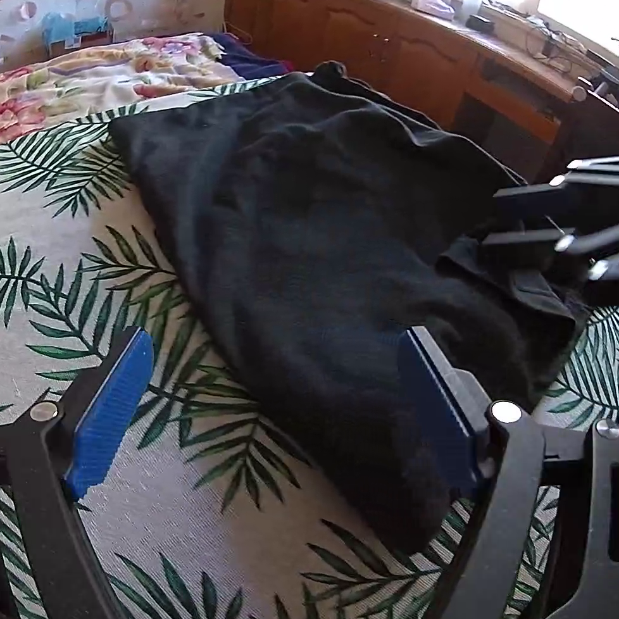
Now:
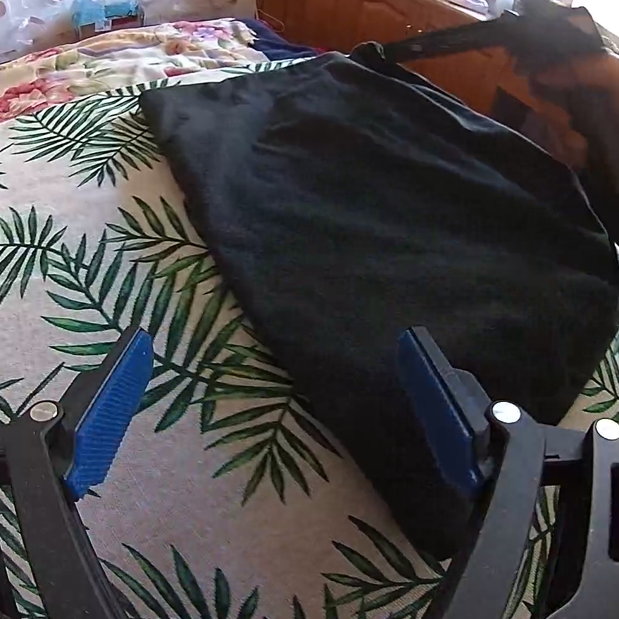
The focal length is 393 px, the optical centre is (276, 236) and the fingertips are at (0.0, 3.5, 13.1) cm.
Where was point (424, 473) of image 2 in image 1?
[395, 478]
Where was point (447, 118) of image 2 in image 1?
[404, 135]
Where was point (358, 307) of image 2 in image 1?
[324, 323]
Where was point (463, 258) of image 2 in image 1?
[424, 270]
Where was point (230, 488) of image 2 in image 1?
[209, 498]
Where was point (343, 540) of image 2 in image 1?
[318, 542]
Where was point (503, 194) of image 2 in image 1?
[460, 205]
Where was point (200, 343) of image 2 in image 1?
[175, 365]
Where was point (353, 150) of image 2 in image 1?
[316, 172]
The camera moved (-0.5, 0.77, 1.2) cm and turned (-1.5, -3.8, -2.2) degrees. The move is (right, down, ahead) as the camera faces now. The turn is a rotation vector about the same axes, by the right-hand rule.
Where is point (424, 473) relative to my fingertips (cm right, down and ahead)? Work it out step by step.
In image 1: (395, 478)
Lens distortion: too large to triangulate
Depth ≈ 13.0 cm
Right of the camera ≈ 6.0 cm
Down from the camera ≈ 9.6 cm
From the fingertips = (right, down, depth) - fingertips = (6.0, 9.6, 13.0) - (0.0, 3.5, 13.1) = (6.0, 6.1, -0.1) cm
Between the fingers? no
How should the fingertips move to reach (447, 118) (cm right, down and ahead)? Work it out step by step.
In image 1: (404, 135)
Lens distortion: too large to triangulate
Depth ≈ 26.2 cm
Right of the camera ≈ 12.7 cm
Down from the camera ≈ -8.8 cm
From the fingertips = (right, down, depth) - fingertips = (12.7, -8.8, 26.2) - (0.0, 3.5, 13.1) = (12.7, -12.3, 13.1) cm
Between the fingers? no
